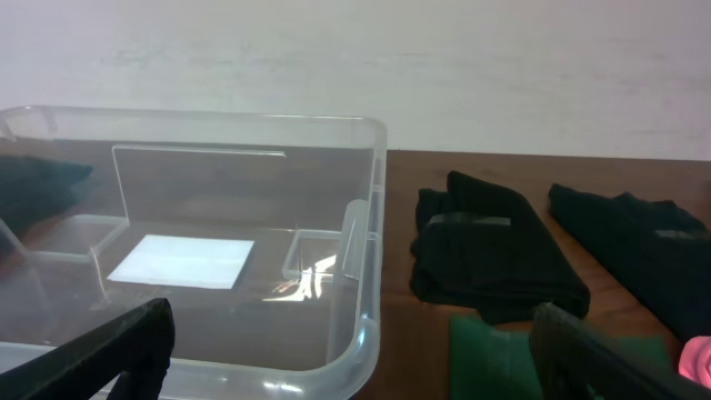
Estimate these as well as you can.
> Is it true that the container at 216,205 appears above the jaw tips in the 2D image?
Yes.
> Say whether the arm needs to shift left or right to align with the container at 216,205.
Left.
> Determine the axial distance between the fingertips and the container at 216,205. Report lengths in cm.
28.3cm.
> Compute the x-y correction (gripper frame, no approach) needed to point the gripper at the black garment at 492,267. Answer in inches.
Right by 4.7in, down by 4.4in.
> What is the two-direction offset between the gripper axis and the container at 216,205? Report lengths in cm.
Left by 15.1cm, down by 9.9cm.
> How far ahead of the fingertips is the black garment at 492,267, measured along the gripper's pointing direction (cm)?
18.7cm.
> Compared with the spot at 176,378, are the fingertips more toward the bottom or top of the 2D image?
Top.
